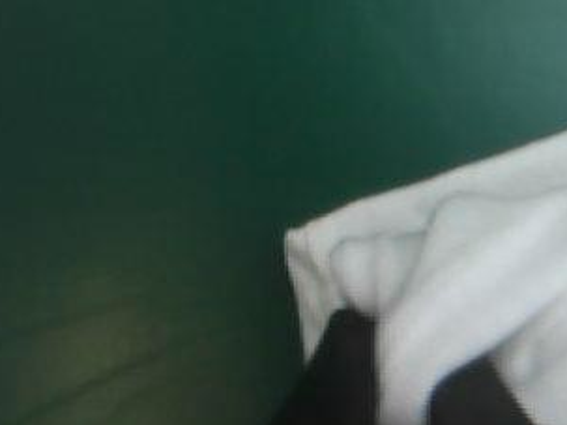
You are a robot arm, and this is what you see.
how far is pixel 453,85 from pixel 246,399 in real life
8.1 cm.
What's the depth to pixel 453,85?
19.3 cm.
Which is more close to camera, pixel 388,175 or pixel 345,356?
Pixel 345,356.
Depth to pixel 167,218, please.
20.9 cm.
Can you tell how far pixel 246,399 is from the camera?
20.7 cm.
How far from the camera would you say pixel 324,77 is?
19.9 cm.
I want to know how far pixel 324,77 is from pixel 167,218.
4.6 cm.
Give the 3D distance separating pixel 227,182 and pixel 345,356.
10.7 cm.
